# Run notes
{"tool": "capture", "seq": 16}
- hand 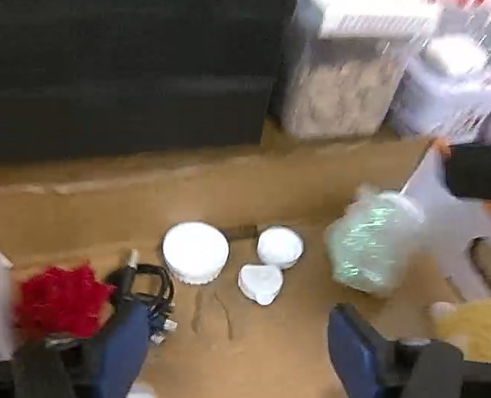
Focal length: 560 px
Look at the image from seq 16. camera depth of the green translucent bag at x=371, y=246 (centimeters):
34.5
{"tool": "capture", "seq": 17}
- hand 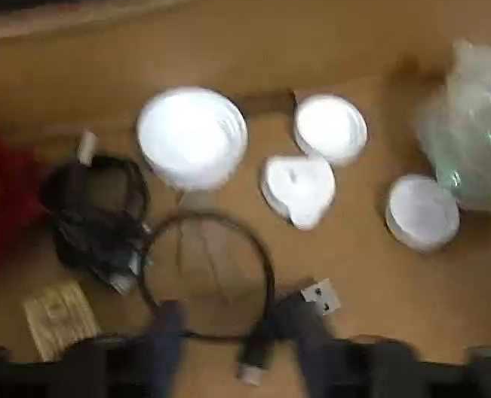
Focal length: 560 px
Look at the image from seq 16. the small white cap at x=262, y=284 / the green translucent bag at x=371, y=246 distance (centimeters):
7.3
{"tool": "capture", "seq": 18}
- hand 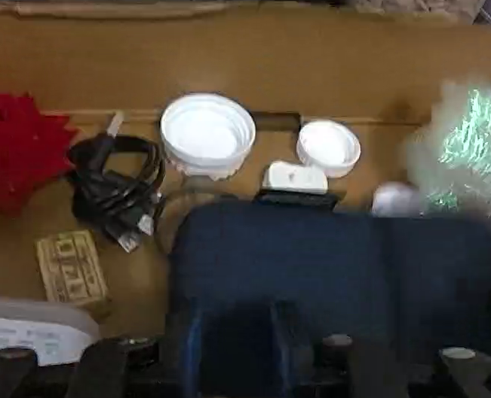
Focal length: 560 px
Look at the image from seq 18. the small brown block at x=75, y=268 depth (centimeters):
19.4
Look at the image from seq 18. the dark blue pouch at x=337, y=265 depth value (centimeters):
18.6
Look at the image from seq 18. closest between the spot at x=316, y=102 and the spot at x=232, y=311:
spot at x=232, y=311
